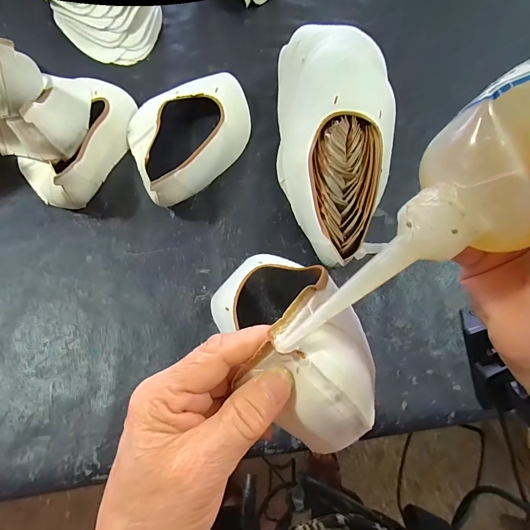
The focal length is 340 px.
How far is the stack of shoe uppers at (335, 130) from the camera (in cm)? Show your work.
Edge pixels: (335, 24), (335, 267)
Real size ≈ 29.3 cm
Apparent size = 267 - 24 = 243 px
Distance from the camera = focal length * real size / apparent size = 340 * 29.3 / 243 = 41.0 cm
